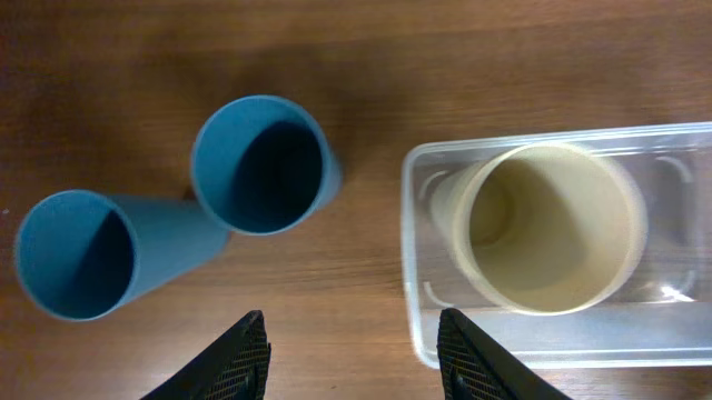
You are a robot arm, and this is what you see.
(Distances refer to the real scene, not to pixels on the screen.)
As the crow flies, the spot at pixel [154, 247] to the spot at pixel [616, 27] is 481 mm.
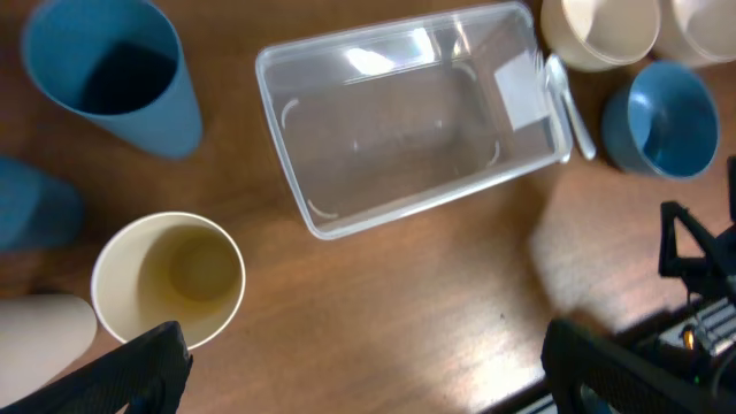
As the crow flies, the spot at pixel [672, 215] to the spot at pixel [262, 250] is 421 mm.
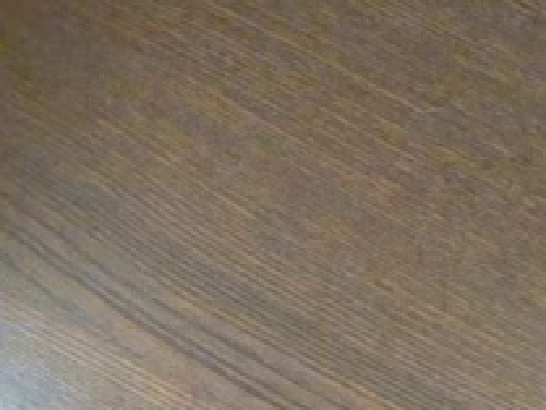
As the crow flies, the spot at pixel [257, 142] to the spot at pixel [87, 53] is 70 mm.
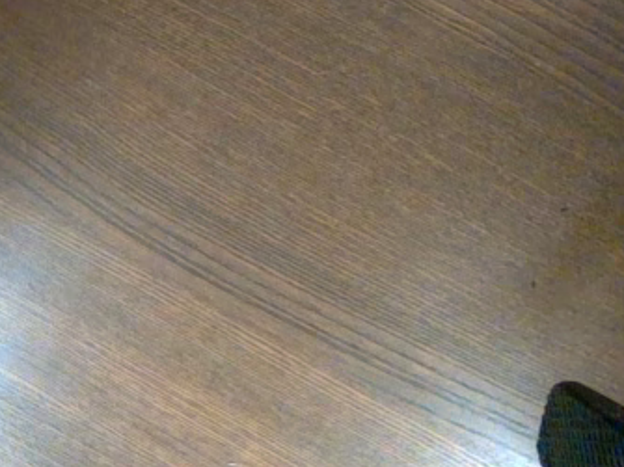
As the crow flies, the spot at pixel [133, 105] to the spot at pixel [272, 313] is 128 mm.
